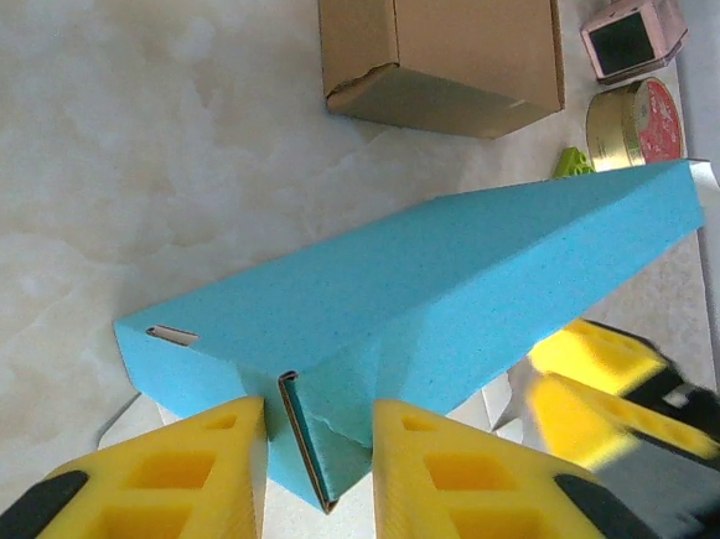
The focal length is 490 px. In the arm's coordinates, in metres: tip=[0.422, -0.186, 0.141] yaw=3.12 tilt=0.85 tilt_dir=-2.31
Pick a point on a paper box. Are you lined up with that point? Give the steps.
Paper box: pixel (410, 309)
Spot straight below the gripper: (319, 423)
Error right in the image ≈ 0.023 m
Error up in the image ≈ 0.021 m
Image right, in the arm's axes = (cos(yaw), sin(yaw)) = (cos(3.12), sin(3.12)) = (-1.000, 0.022)
Image up, in the arm's axes = (-sin(yaw), cos(yaw)) = (-0.022, -1.000)
Move = error right · image right + error up · image up = 0.023 · (-1.000, 0.022) + 0.021 · (-0.022, -1.000) = (-0.023, -0.020) m
Target = tip + move = (0.422, -0.186) + (-0.023, -0.020) = (0.399, -0.206) m
Distance to move = √((-0.023)² + (-0.020)²) = 0.030 m
Lined up (within 0.02 m)? 0.030 ≥ 0.02, so no
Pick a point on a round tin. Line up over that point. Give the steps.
Round tin: pixel (633, 127)
Spot straight below the gripper: (319, 423)
Error right in the image ≈ 0.373 m
Error up in the image ≈ 0.175 m
Image right, in the arm's axes = (cos(yaw), sin(yaw)) = (cos(3.12), sin(3.12)) = (-1.000, 0.022)
Image up, in the arm's axes = (-sin(yaw), cos(yaw)) = (-0.022, -1.000)
Move = error right · image right + error up · image up = 0.373 · (-1.000, 0.022) + 0.175 · (-0.022, -1.000) = (-0.377, -0.167) m
Target = tip + move = (0.422, -0.186) + (-0.377, -0.167) = (0.045, -0.353) m
Distance to move = √((-0.377)² + (-0.167)²) = 0.412 m
Lined up already (within 0.02 m)? 0.412 ≥ 0.02, so no
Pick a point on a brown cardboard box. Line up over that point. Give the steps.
Brown cardboard box: pixel (440, 34)
Spot straight below the gripper: (319, 423)
Error right in the image ≈ 0.120 m
Error up in the image ≈ 0.157 m
Image right, in the arm's axes = (cos(yaw), sin(yaw)) = (cos(3.12), sin(3.12)) = (-1.000, 0.022)
Image up, in the arm's axes = (-sin(yaw), cos(yaw)) = (-0.022, -1.000)
Move = error right · image right + error up · image up = 0.120 · (-1.000, 0.022) + 0.157 · (-0.022, -1.000) = (-0.123, -0.154) m
Target = tip + move = (0.422, -0.186) + (-0.123, -0.154) = (0.299, -0.340) m
Distance to move = √((-0.123)² + (-0.154)²) = 0.197 m
Lined up already (within 0.02 m)? 0.197 ≥ 0.02, so no
